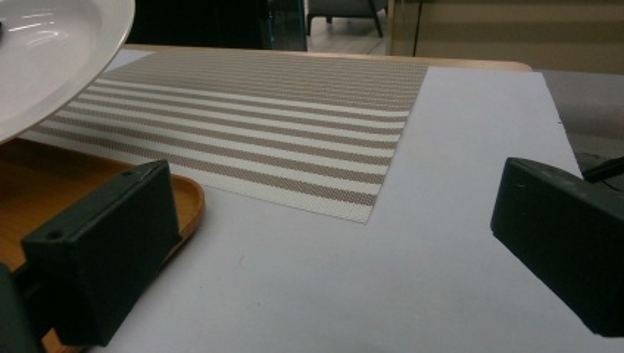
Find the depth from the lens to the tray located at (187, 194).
Estimated at 21.5 centimeters.
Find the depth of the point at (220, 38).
Estimated at 140.4 centimeters.
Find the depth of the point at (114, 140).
Estimated at 30.0 centimeters.
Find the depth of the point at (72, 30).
Estimated at 25.5 centimeters.
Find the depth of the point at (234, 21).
Estimated at 143.3 centimeters.
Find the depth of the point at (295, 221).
Estimated at 19.6 centimeters.
